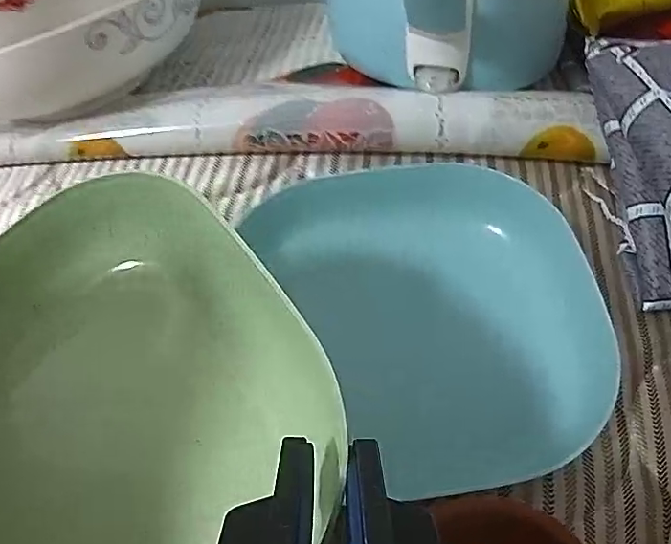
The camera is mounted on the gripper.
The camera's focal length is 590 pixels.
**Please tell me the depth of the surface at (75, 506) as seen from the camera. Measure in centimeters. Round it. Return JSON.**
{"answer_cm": 15}

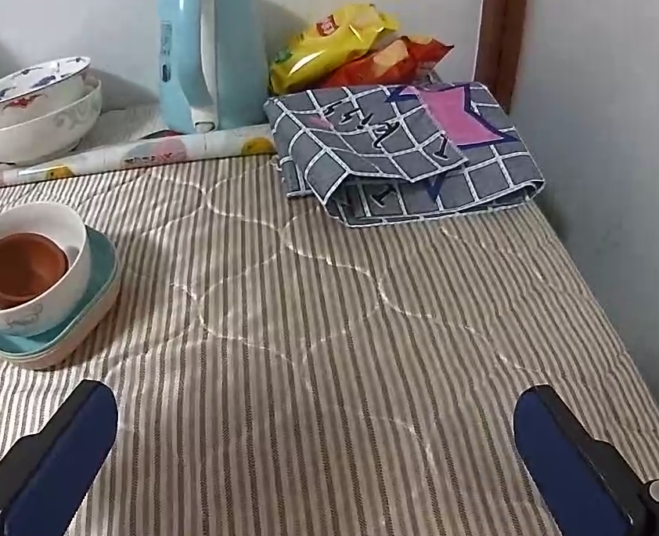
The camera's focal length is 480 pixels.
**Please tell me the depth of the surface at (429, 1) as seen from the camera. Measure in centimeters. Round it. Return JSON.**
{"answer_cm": 65}

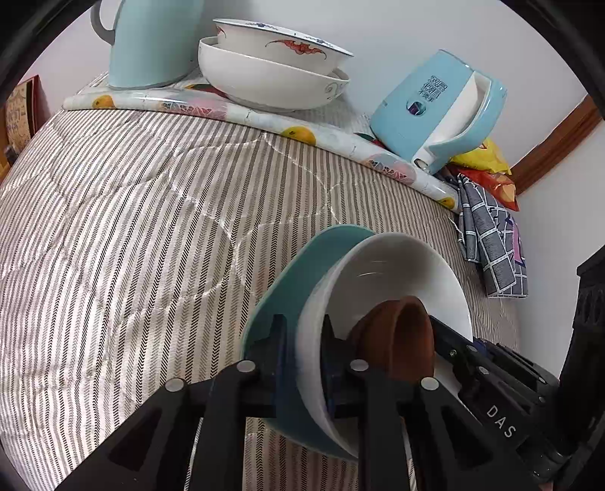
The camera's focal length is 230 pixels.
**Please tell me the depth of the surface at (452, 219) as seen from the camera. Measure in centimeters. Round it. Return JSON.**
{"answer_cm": 32}

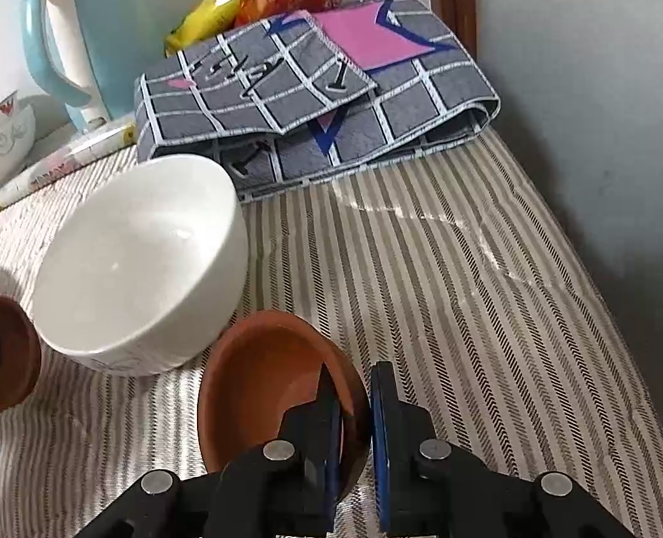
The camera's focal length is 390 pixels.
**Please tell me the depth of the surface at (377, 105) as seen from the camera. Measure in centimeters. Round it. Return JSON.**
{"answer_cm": 26}

